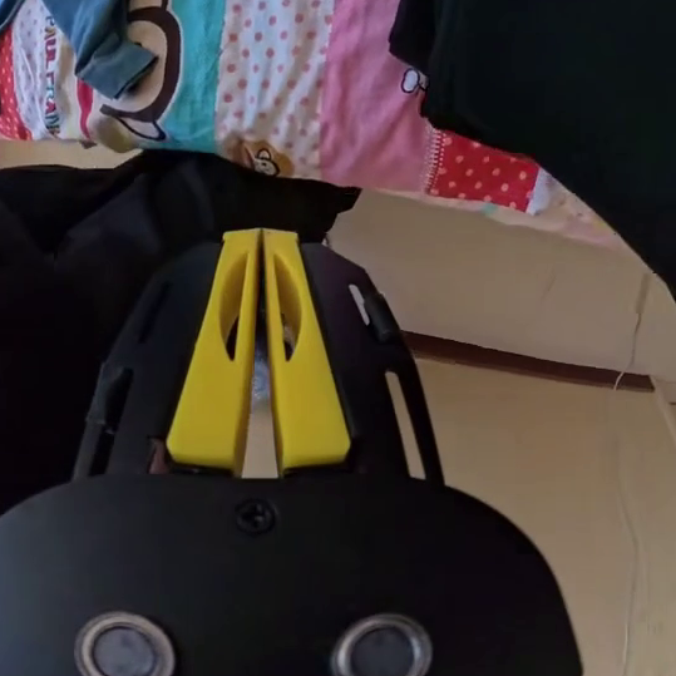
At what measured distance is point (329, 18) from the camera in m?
0.206

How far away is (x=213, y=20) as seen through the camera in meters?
0.208

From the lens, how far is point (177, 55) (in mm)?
223

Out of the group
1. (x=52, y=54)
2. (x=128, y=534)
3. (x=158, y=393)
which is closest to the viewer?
(x=128, y=534)

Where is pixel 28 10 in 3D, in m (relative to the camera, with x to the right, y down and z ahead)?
(-0.353, -0.371, 0.169)

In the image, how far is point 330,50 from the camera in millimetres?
222

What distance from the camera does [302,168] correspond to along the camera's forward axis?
11.84 inches

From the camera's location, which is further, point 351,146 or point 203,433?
point 351,146

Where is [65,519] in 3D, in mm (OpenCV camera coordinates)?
(-40, 33, 43)

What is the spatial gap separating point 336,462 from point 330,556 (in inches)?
0.81

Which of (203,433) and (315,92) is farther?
(315,92)

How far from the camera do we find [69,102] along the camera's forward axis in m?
0.249

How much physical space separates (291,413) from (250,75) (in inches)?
11.73

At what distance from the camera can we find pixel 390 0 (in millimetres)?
194

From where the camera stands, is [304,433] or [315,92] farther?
[315,92]

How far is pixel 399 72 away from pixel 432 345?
3.022 ft

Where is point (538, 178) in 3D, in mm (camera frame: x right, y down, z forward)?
(188, -127, 273)

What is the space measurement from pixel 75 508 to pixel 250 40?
334 mm

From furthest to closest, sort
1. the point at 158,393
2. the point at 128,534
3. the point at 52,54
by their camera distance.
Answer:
the point at 52,54 > the point at 158,393 > the point at 128,534

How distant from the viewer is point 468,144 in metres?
0.265

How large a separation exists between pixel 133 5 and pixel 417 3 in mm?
274

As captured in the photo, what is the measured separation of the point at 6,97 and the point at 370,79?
0.481 meters

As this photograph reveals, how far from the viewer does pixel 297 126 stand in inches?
10.35
